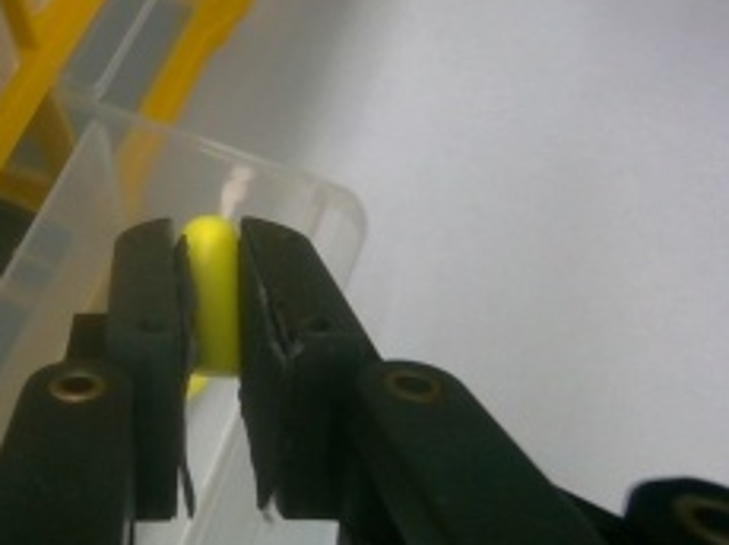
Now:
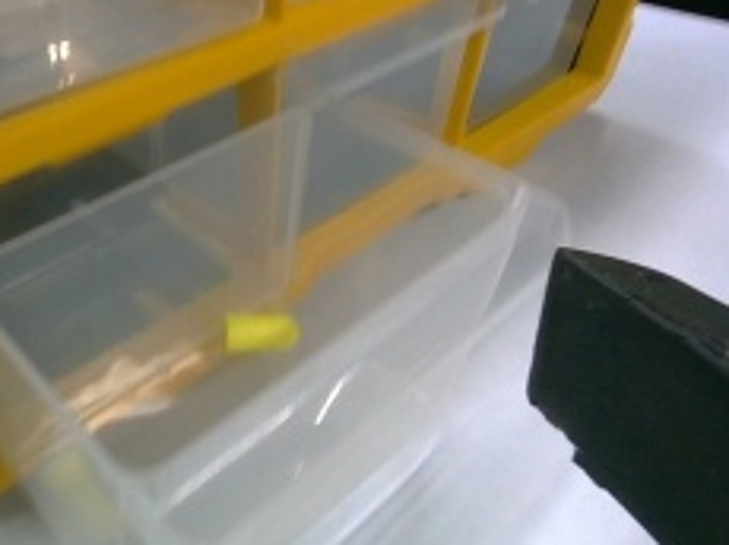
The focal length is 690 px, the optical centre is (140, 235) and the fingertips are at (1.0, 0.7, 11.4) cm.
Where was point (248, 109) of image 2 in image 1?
[50, 146]
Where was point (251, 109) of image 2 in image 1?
[52, 144]
